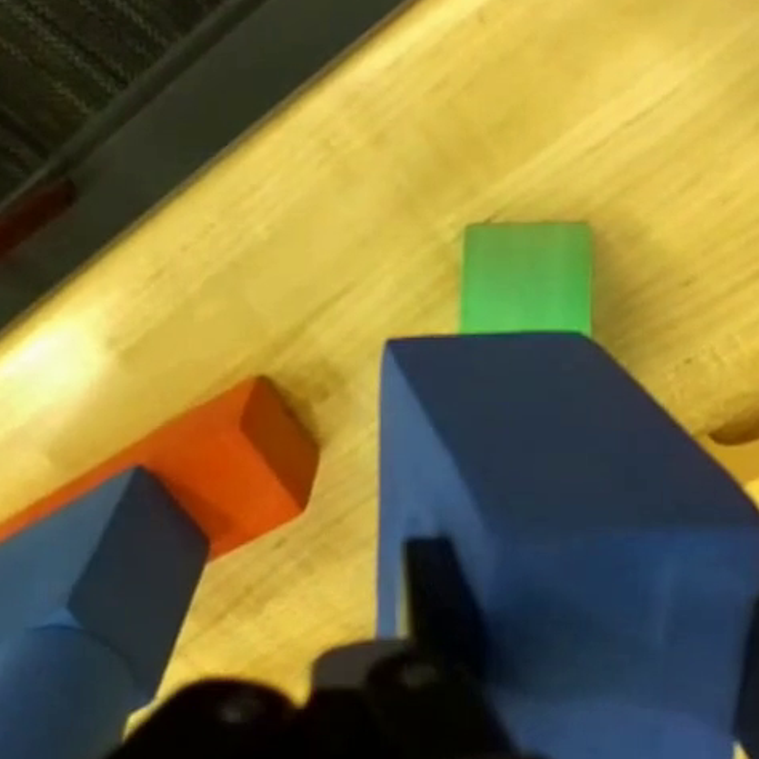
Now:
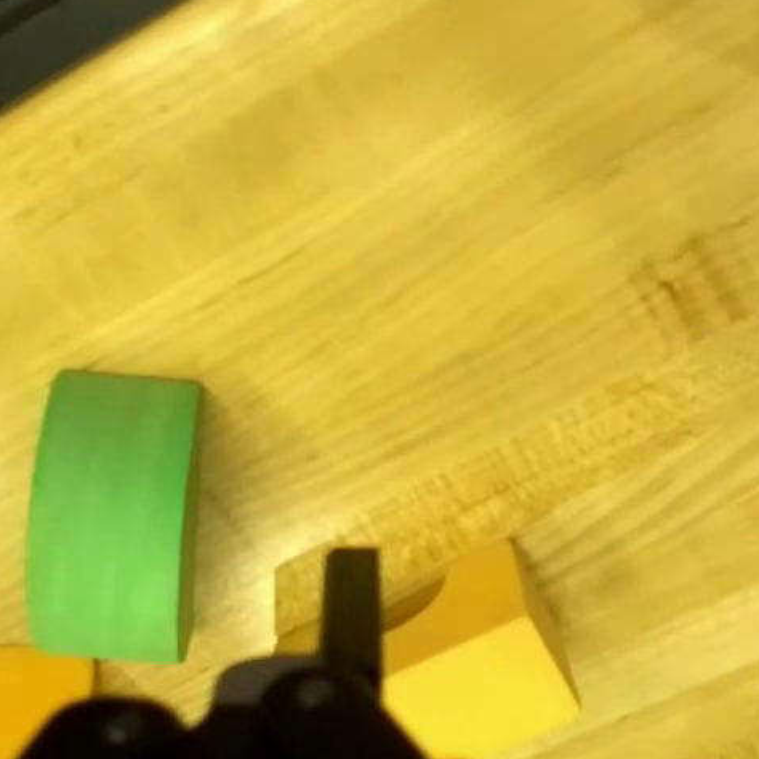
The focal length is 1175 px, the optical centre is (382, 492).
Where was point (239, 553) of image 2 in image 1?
hidden
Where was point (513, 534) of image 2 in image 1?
out of view
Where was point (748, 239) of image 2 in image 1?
out of view
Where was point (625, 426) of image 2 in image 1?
out of view
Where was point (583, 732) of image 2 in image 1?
out of view
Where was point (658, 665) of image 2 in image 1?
out of view
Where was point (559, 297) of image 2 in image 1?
out of view
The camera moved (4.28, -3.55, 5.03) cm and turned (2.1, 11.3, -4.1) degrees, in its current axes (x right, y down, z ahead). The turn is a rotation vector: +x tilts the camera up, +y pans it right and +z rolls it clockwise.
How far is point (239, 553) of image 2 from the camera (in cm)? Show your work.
Match in image 1: hidden, so can't triangulate
Estimated depth ≈ 32.7 cm
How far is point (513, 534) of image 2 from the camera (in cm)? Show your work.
Match in image 1: out of view, so can't triangulate
Estimated depth ≈ 32.7 cm
